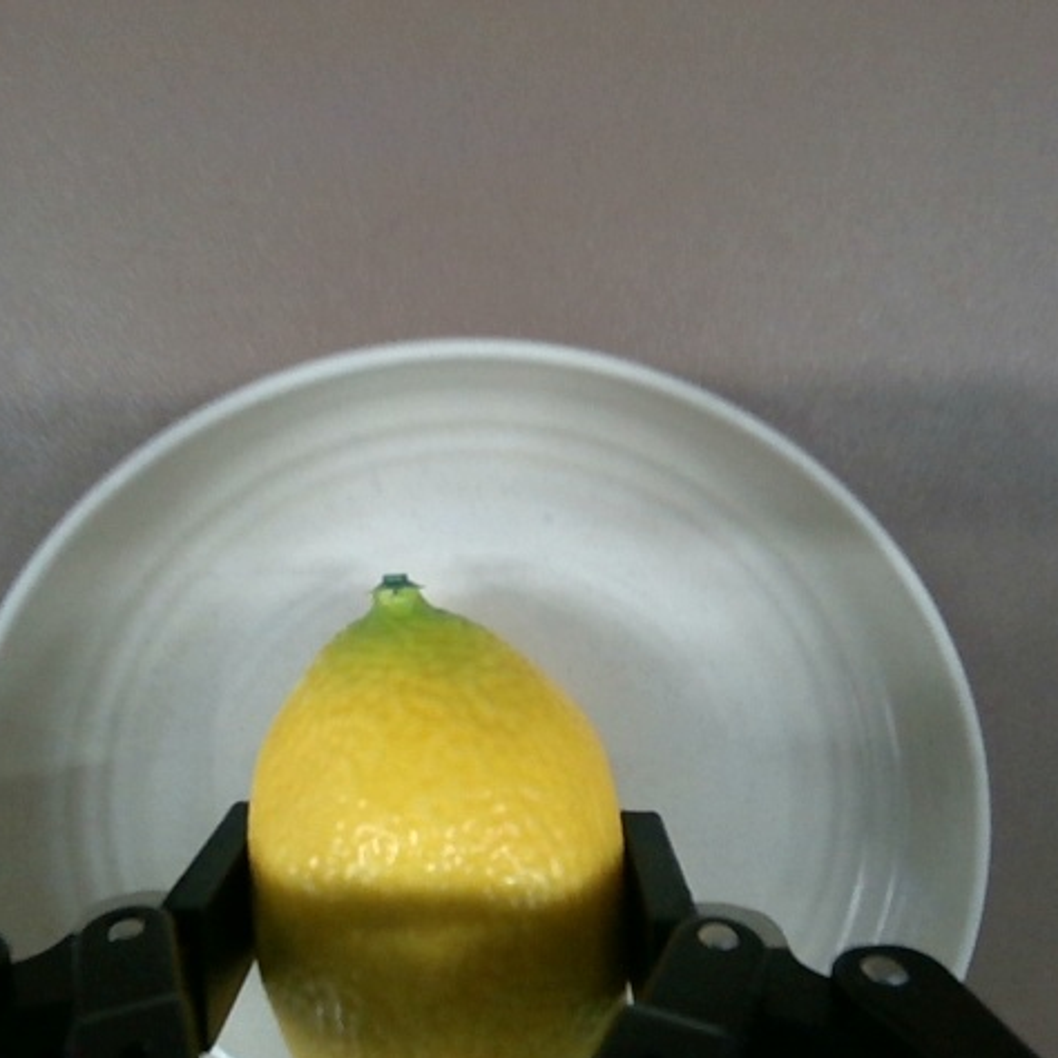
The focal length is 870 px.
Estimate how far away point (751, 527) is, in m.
0.167
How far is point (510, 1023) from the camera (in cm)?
11.7
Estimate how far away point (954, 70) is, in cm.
17.0
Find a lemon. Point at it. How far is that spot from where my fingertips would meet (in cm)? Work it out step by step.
Where the fingertips would meet: at (446, 872), depth ≈ 16.4 cm
Lemon: at (436, 826), depth ≈ 11.9 cm
Forward = object depth − fingertip depth = 11.9 − 16.4 = -4.5 cm
Right of the fingertips ≈ 0.2 cm
Down from the fingertips ≈ -2.3 cm
Straight-line distance = √(forward² + right² + down²) = √((-4.5)² + 0.2² + (-2.3)²) = 5.1 cm
